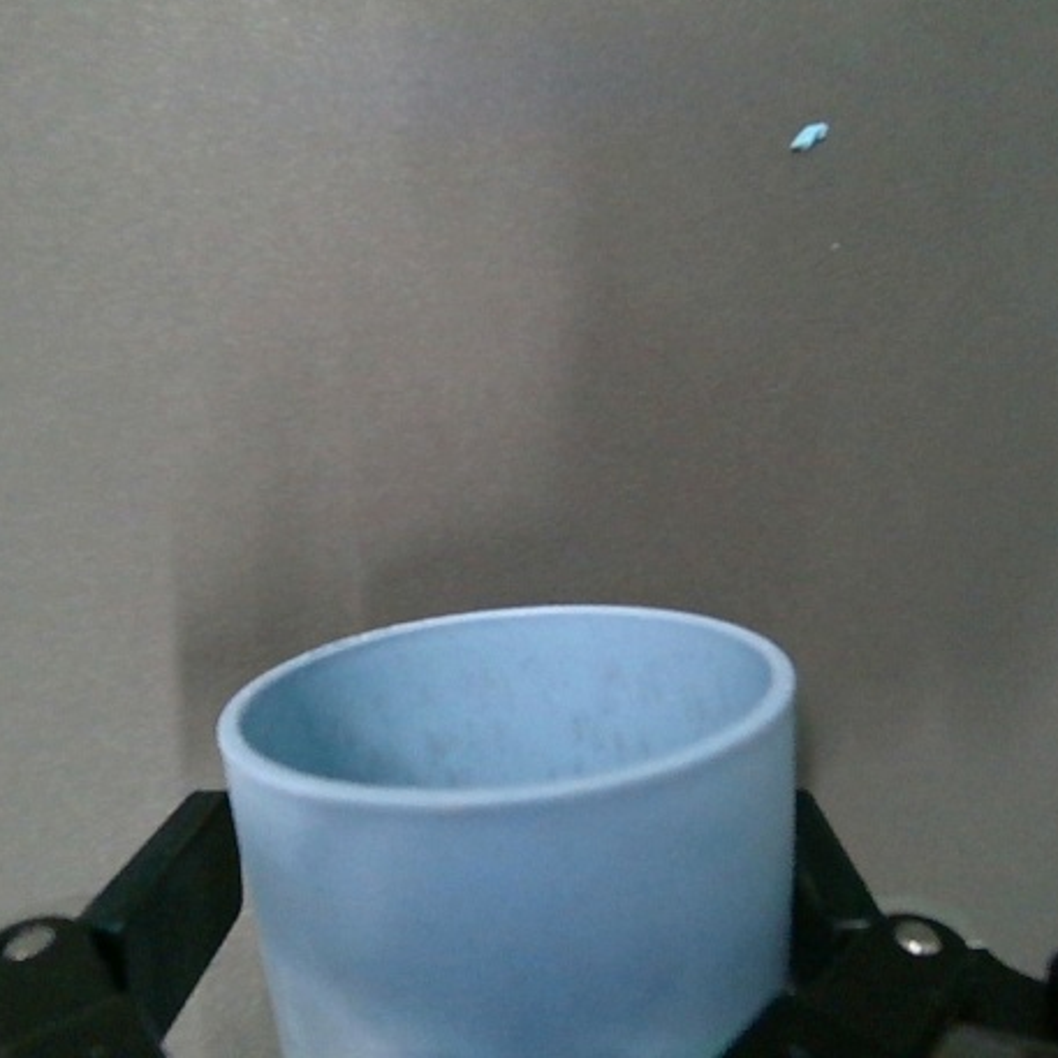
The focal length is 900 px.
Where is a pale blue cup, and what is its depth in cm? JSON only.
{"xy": [515, 820], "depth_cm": 9.6}
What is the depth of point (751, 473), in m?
0.166
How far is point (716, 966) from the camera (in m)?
0.108
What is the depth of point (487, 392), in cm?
16.5
